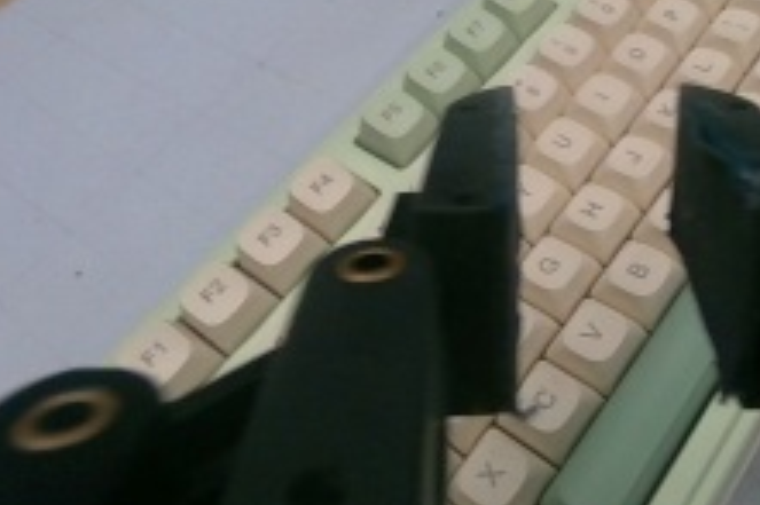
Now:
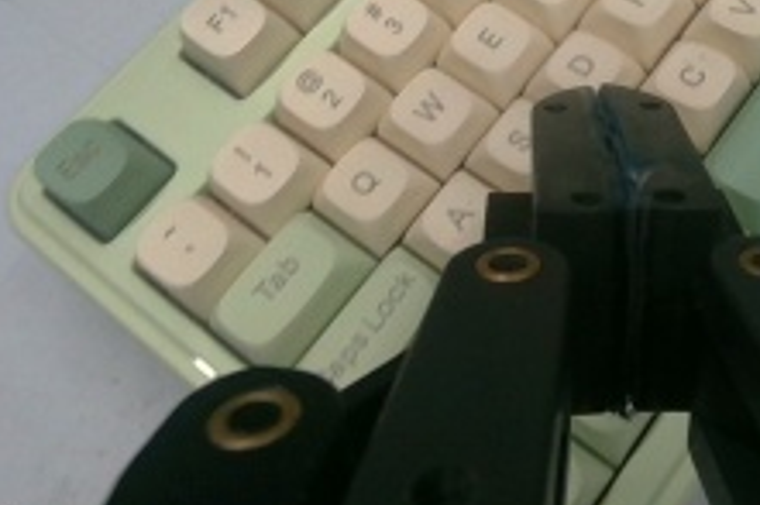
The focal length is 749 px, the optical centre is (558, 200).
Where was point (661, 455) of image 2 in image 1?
out of view
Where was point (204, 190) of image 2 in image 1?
out of view
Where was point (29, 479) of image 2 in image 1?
out of view
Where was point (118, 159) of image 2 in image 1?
hidden
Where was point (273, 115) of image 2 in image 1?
hidden
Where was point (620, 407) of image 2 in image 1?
on the gripper
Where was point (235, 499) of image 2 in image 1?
on the gripper
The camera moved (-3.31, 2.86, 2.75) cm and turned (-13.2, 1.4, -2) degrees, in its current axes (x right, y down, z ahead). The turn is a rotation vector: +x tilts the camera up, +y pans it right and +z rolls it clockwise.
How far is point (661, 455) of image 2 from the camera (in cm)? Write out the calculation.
Match in image 1: out of view, so can't triangulate
Estimated depth ≈ 12.3 cm
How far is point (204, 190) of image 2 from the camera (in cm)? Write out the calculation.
Match in image 1: out of view, so can't triangulate
Estimated depth ≈ 14.2 cm
